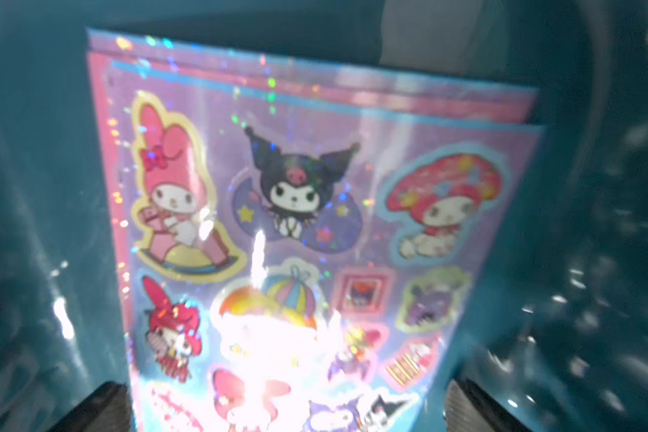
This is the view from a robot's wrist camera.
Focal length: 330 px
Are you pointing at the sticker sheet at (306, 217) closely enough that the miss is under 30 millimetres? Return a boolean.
false
